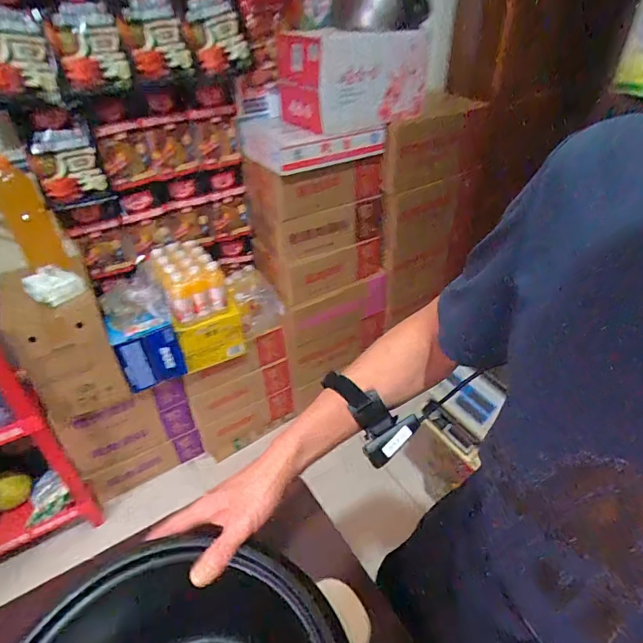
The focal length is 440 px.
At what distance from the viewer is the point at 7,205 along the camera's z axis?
1087 millimetres

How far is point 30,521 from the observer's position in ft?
4.149

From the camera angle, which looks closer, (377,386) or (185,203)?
(377,386)

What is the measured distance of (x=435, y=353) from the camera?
476mm

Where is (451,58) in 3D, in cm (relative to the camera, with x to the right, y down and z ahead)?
(39.7, -80.3, 133.2)

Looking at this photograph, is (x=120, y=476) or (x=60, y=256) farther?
(x=120, y=476)

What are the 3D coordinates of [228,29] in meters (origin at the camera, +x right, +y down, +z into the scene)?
(-0.211, -0.664, 0.995)

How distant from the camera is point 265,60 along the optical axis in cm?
117.6

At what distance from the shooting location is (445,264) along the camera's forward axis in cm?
168.7

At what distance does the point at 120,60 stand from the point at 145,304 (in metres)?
0.588

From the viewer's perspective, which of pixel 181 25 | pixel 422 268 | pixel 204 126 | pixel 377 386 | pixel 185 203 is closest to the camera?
pixel 377 386

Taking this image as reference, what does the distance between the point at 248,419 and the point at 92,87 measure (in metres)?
1.124

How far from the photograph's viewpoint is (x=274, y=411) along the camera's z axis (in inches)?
66.00

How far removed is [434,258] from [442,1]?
0.790 meters

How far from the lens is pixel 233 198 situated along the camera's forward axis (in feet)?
4.460

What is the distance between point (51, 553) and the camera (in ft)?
4.357

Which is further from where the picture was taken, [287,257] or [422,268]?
[422,268]

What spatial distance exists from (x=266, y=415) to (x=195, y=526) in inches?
48.50

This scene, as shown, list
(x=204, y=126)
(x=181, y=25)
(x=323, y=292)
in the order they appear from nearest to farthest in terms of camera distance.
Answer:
(x=181, y=25) → (x=204, y=126) → (x=323, y=292)

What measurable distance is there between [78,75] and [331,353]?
3.635ft

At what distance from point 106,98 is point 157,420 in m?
0.925

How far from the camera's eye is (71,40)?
95.8 cm

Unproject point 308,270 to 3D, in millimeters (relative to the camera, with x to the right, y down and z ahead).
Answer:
(-42, -167, 1424)
